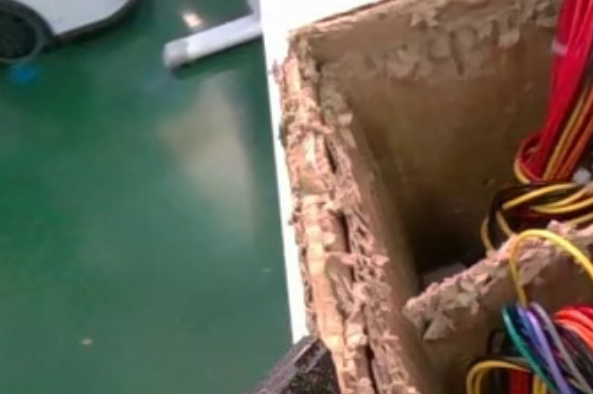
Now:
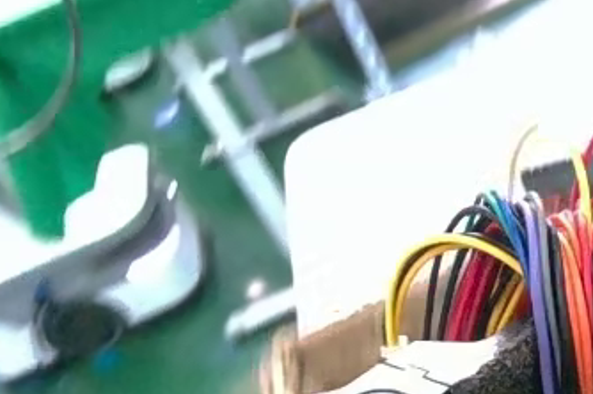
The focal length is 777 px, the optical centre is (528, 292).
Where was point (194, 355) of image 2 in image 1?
[127, 80]
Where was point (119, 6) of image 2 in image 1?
out of view
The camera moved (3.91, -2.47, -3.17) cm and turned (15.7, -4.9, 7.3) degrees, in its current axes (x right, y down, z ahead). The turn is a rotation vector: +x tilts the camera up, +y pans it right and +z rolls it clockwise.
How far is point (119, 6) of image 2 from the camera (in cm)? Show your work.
Same point in image 1: out of view, so can't triangulate
Depth ≈ 129.9 cm
